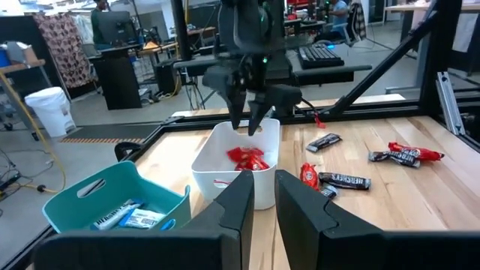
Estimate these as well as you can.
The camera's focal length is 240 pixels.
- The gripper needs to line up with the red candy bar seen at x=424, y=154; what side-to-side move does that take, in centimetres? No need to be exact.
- right: 31 cm
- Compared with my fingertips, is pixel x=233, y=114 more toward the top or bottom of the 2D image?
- top
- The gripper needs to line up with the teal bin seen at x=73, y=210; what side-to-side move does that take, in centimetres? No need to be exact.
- left: 28 cm
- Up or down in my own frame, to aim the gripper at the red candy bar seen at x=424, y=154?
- down
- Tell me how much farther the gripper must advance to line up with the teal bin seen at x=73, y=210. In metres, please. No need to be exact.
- roughly 0.23 m
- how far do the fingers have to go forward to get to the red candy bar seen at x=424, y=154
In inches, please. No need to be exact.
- roughly 12 in
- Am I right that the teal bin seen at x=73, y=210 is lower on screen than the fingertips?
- yes
